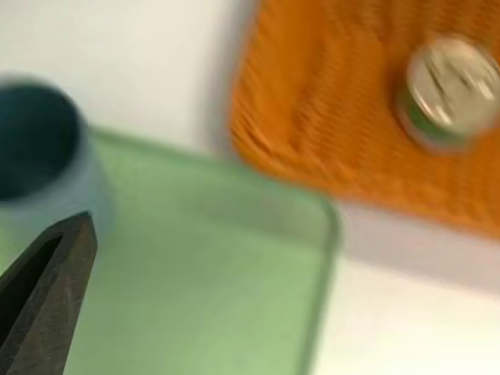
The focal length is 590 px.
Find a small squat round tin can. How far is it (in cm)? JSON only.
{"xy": [453, 99], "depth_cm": 38.5}
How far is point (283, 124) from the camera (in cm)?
39.6
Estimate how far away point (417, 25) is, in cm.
42.6
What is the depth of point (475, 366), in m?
0.383
